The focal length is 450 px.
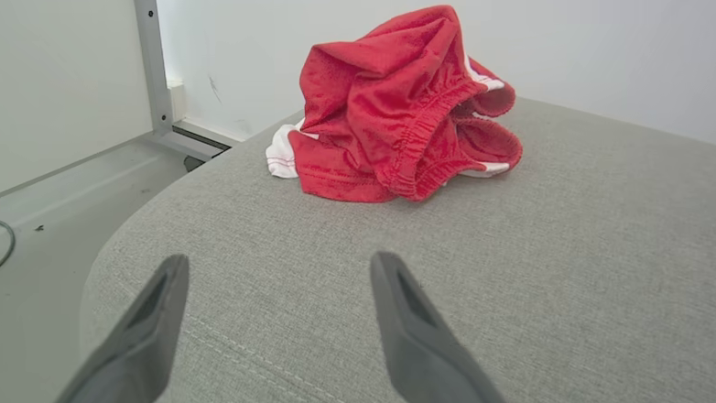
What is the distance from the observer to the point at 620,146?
43.8cm

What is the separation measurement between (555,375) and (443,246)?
0.318 ft

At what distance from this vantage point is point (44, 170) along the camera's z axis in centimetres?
77.2

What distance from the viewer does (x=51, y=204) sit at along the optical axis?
2.751 feet

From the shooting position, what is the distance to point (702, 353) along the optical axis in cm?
24.7

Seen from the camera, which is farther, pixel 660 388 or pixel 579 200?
pixel 579 200

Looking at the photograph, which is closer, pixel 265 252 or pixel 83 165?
pixel 265 252

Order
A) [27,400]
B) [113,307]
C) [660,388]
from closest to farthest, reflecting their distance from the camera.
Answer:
[660,388]
[113,307]
[27,400]

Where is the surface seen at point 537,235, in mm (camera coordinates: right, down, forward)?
(113, 23, 310)

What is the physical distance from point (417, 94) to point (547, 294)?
15.1 centimetres

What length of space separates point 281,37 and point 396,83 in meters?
0.641

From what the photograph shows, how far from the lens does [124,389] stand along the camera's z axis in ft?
0.214

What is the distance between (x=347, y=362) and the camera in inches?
9.17

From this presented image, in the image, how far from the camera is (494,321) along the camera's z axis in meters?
0.255

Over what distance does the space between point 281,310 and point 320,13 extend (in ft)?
2.281

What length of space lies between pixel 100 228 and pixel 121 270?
63.6 centimetres

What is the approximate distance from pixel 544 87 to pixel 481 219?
484 mm

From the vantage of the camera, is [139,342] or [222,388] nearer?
[139,342]

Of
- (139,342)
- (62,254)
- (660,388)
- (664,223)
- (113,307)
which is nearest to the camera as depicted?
(139,342)

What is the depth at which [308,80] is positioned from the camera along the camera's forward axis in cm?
32.5

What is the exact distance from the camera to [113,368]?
0.066 m

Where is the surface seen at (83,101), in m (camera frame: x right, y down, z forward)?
(-0.535, -0.202, 0.810)

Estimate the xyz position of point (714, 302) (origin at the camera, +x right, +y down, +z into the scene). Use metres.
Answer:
(0.197, 0.057, 0.275)
